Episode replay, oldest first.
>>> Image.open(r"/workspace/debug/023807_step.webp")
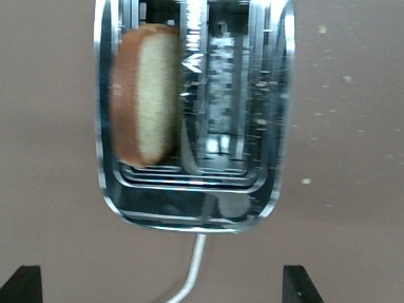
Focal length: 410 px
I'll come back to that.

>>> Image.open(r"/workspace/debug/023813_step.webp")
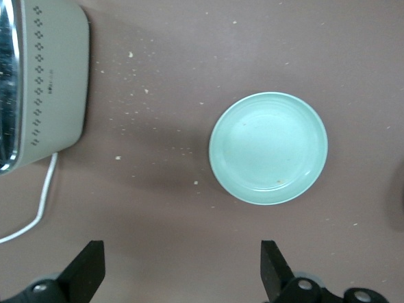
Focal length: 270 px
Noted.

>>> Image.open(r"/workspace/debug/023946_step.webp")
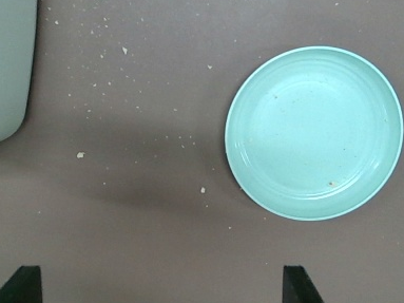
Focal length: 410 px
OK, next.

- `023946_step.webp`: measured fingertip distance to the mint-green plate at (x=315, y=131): 35.1 centimetres.
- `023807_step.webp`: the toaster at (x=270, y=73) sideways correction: 7.2 centimetres to the right.
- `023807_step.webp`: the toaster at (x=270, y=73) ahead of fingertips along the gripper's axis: 15.5 centimetres.
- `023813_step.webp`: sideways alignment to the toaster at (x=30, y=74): 18.5 centimetres to the left.
